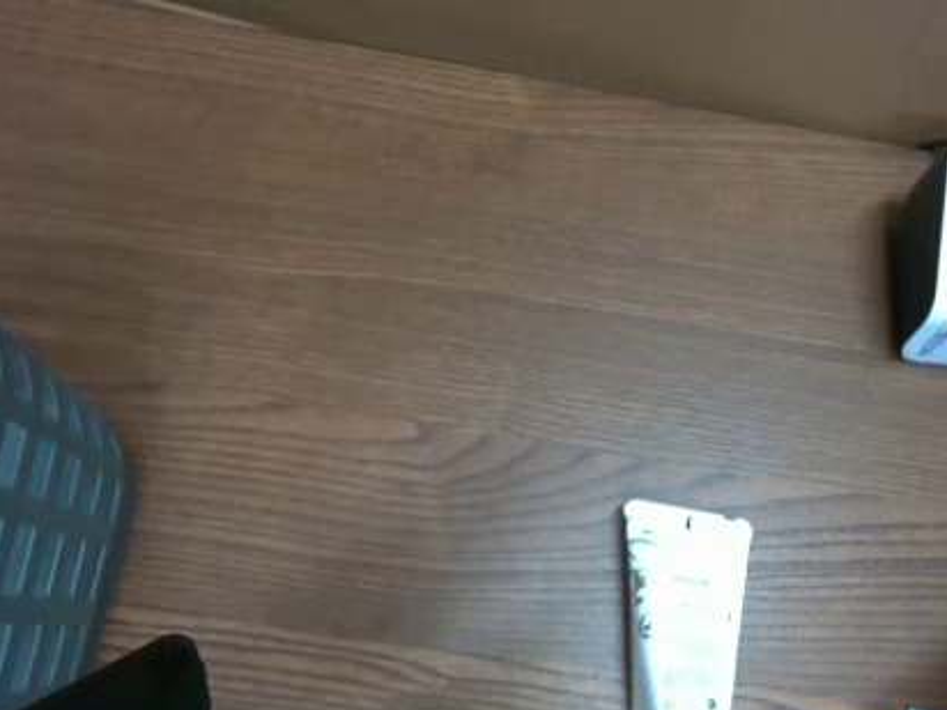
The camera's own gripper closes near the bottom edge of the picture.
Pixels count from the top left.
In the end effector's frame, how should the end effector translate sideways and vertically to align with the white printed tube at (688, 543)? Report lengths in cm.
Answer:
6 centimeters right and 18 centimeters down
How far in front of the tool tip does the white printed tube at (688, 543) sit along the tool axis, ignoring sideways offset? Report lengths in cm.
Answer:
27 centimeters
